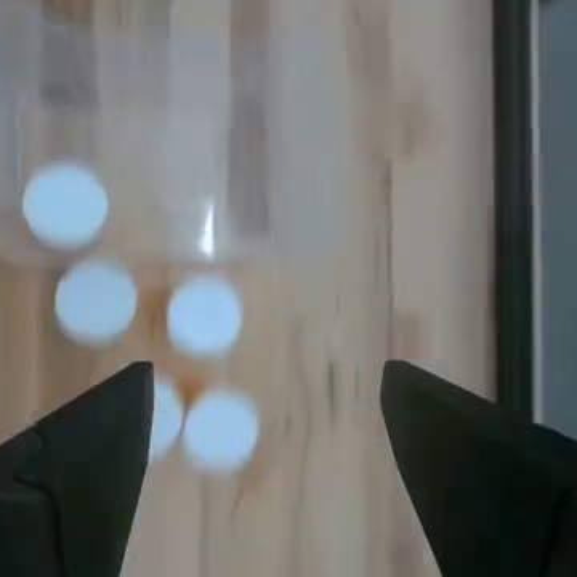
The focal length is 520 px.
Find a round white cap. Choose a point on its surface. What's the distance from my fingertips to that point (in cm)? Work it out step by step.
Where the fingertips would meet: pixel (269, 379), depth ≈ 10.9 cm
Round white cap: pixel (66, 197), depth ≈ 28.2 cm
Forward = object depth - fingertip depth = 28.2 - 10.9 = 17.3 cm
Right of the fingertips ≈ -9.3 cm
Down from the fingertips ≈ -6.9 cm
Distance = √(forward² + right² + down²) = √(17.3² + (-9.3)² + (-6.9)²) = 20.8 cm
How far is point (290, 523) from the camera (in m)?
0.386
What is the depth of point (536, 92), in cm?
42.6
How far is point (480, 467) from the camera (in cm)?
7.2
